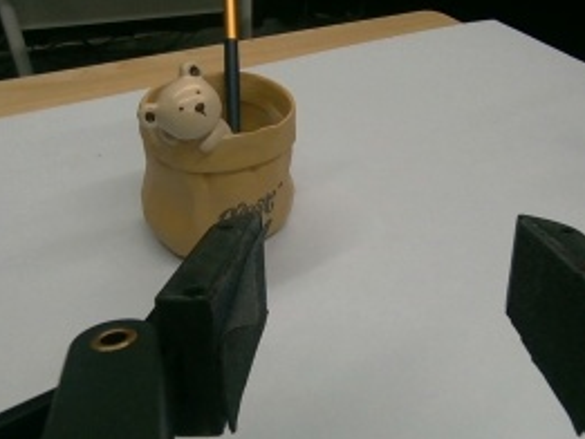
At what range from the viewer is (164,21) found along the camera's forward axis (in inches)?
82.54

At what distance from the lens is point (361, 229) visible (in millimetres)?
306

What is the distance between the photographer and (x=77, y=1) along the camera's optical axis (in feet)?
5.11

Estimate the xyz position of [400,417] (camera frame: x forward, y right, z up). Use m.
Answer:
(0.212, 0.048, -0.089)

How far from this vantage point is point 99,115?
38.2 centimetres

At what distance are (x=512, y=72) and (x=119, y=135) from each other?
0.41 metres

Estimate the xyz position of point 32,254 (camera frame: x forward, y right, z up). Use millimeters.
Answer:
(273, -137, -19)

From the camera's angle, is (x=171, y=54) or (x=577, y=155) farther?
(x=171, y=54)

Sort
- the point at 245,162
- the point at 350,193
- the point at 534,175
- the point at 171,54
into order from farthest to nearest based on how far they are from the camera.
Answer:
the point at 171,54
the point at 534,175
the point at 350,193
the point at 245,162

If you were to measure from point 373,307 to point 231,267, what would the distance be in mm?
190

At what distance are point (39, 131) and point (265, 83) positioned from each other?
18.2 centimetres

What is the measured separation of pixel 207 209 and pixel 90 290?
7.2 centimetres

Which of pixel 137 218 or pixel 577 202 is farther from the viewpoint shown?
pixel 577 202

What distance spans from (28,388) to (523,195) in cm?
32.5

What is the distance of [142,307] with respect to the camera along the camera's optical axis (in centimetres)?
24.9

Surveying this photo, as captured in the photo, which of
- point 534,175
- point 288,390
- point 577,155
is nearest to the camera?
point 288,390

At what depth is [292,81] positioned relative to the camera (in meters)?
0.45

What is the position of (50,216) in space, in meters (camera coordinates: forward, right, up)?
(0.296, -0.139, 0.002)

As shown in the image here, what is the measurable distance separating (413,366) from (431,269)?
0.07 m

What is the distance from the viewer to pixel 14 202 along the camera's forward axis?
0.30 m

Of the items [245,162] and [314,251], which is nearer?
[245,162]

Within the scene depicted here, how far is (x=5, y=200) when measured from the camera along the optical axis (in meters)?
0.30

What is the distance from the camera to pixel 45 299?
24.9 cm
